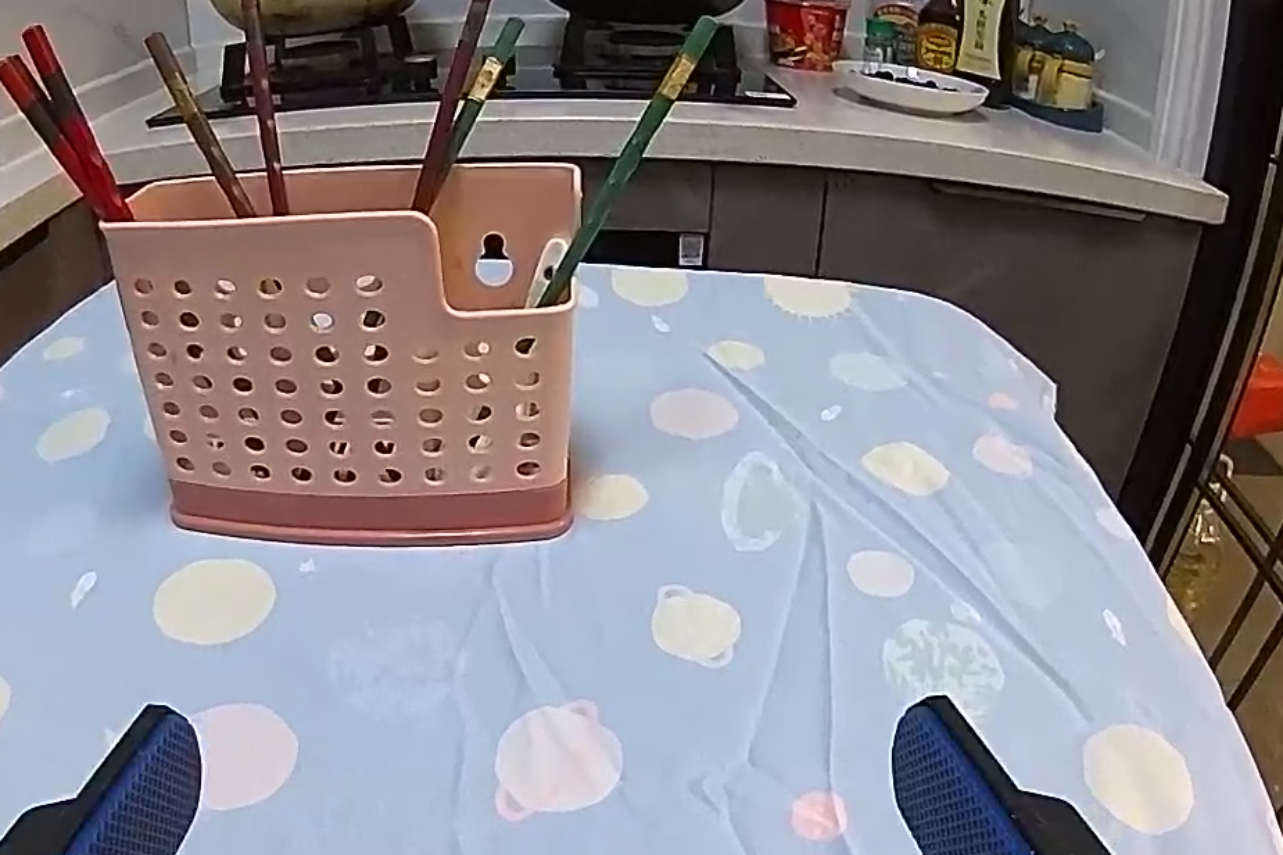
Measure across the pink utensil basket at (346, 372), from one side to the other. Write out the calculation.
True size: about 16.0 cm
Opposite edges: (341, 168), (341, 542)
Apparent size = 542 - 168 = 374 px
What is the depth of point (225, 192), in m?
0.307
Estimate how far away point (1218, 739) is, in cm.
25.9
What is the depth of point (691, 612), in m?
0.331
